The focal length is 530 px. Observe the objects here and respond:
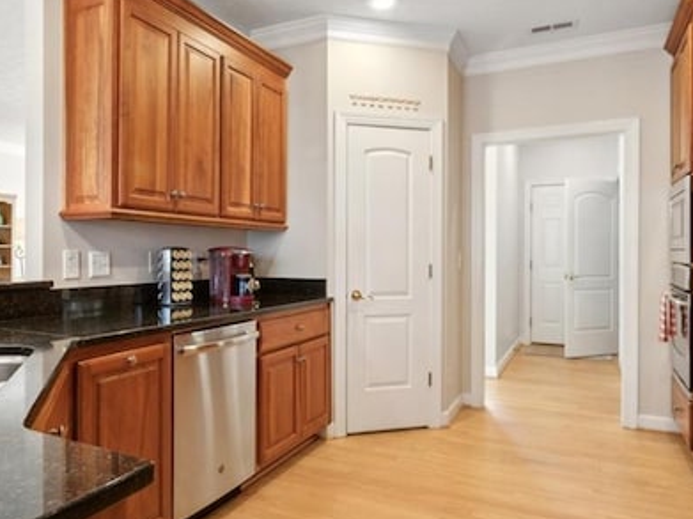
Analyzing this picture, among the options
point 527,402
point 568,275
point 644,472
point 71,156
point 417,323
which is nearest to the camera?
point 71,156

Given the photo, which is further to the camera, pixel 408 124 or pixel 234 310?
pixel 408 124

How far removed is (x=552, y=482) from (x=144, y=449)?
2.11m

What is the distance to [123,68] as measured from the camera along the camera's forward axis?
217cm

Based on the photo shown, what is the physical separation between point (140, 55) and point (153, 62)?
8cm

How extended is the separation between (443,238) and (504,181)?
98.8 inches

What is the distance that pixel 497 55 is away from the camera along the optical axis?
417cm

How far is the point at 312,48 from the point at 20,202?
20.4 feet

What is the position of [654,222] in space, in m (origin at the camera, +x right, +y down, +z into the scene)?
(2.01, -0.25, 3.85)

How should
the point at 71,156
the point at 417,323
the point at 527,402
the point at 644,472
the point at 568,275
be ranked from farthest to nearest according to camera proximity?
1. the point at 568,275
2. the point at 527,402
3. the point at 417,323
4. the point at 644,472
5. the point at 71,156

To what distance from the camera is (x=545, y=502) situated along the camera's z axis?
2.69 metres

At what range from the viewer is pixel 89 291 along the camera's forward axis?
239 cm

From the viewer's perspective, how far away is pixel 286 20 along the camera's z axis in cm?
345

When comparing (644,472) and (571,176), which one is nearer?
(644,472)

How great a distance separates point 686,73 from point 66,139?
3.28 metres

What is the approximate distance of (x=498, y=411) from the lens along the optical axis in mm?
4166

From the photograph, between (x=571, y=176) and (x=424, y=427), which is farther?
(x=571, y=176)

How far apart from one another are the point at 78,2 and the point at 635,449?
3.87 metres

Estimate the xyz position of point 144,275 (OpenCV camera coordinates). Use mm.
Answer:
(-1092, 85, 2748)

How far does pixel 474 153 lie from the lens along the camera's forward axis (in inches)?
167

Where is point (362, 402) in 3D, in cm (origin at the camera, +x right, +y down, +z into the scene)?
(8, 93, 352)

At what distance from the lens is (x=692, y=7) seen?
310cm

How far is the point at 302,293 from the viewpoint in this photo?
11.4 ft
